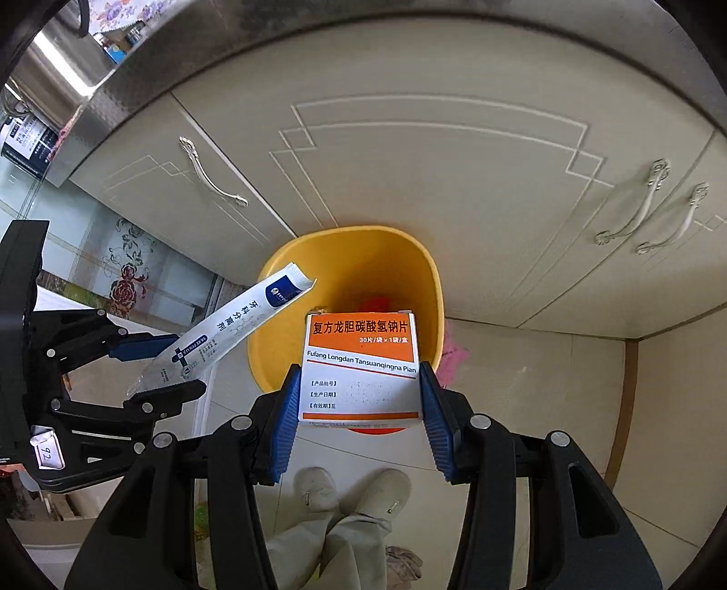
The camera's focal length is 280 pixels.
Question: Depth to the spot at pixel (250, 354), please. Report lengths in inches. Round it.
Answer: 12 in

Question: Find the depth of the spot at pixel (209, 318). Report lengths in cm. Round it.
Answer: 18 cm

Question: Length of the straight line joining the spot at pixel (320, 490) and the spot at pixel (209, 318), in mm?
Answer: 688 mm

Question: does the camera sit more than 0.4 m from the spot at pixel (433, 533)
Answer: Yes

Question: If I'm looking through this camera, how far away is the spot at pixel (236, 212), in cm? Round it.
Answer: 36 cm

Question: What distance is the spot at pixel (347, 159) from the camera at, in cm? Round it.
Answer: 22 cm

